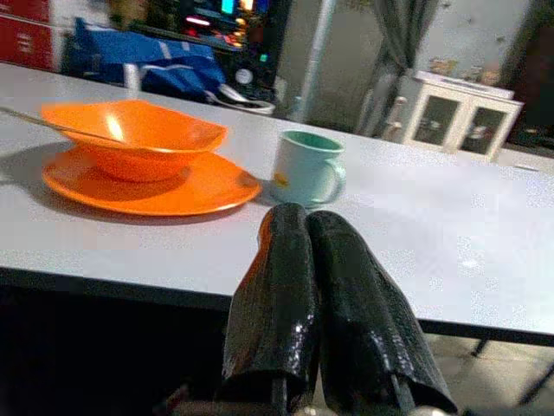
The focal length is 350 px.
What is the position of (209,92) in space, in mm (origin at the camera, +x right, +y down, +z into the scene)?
(-172, -278, 869)

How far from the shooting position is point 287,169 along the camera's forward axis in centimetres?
39.9

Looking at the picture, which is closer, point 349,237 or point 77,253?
point 349,237

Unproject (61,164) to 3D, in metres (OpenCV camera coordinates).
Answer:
(-0.218, -0.040, 0.350)

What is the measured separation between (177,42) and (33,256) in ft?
2.444

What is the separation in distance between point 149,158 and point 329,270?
0.294 meters

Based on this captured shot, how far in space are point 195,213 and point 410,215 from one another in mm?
283

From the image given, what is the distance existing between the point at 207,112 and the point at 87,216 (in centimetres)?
48.2

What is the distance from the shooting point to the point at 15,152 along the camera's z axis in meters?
0.373

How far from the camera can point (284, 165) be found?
15.80 inches

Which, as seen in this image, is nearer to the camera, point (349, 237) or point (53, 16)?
point (349, 237)

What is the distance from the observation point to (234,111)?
0.797 metres

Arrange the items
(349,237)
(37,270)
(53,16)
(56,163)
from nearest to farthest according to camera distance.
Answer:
(349,237) → (37,270) → (56,163) → (53,16)

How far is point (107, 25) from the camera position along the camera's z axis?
1021mm

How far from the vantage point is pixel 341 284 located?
0.062 meters

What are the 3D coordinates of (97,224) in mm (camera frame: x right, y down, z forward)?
(-153, 17, 294)

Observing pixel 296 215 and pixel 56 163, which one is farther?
pixel 56 163

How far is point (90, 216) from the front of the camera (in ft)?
0.988

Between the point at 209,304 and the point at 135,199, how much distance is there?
5.73 inches

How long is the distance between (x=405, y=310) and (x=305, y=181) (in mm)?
332

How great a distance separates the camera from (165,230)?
0.310m

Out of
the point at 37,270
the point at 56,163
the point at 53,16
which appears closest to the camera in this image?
the point at 37,270

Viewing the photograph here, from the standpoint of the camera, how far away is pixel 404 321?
0.060 meters
